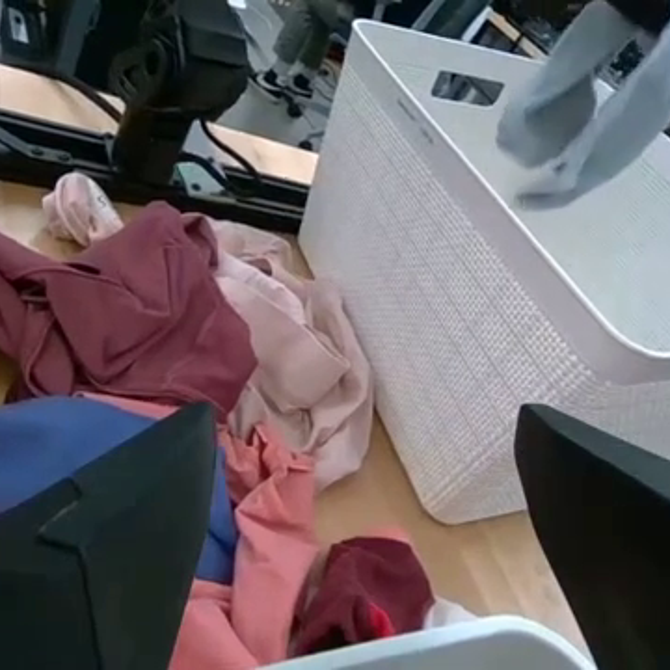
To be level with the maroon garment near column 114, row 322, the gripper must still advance twenty-three centimetres.
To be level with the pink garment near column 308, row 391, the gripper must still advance twenty-nine centimetres.
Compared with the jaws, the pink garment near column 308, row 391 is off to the left.
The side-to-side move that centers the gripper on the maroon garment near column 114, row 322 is thirteen centimetres to the left.
